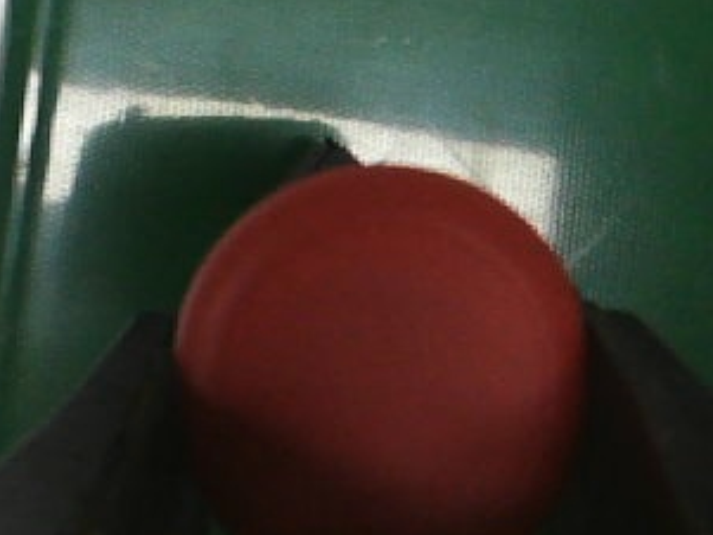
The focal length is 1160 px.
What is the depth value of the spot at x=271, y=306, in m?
about 0.112 meters
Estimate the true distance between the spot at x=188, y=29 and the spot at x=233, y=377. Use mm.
about 80 millimeters
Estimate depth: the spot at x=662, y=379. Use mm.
about 107 millimeters
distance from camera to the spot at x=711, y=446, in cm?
about 9.5 centimeters
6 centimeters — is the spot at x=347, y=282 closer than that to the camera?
no
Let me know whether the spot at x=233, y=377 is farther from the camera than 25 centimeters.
no
